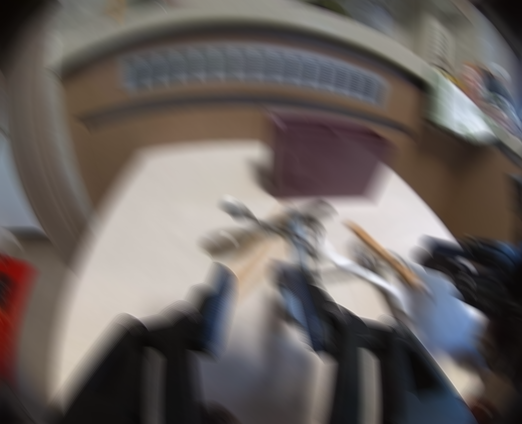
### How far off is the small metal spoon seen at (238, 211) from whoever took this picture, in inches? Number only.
10.0

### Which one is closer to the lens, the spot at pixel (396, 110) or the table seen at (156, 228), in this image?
table seen at (156, 228)

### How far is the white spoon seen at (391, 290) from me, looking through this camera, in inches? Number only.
6.8

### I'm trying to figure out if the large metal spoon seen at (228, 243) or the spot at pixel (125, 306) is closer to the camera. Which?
spot at pixel (125, 306)

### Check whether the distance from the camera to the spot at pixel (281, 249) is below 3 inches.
no

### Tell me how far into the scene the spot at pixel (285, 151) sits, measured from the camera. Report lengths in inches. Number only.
9.0

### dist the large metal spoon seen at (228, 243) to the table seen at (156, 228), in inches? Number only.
3.7

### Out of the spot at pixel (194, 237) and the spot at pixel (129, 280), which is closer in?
spot at pixel (129, 280)

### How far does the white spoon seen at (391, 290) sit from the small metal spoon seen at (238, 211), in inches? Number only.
8.1

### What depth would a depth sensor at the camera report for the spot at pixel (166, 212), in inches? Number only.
9.5

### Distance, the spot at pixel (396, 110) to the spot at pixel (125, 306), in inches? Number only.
25.7

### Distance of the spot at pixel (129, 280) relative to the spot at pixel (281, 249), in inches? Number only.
6.5

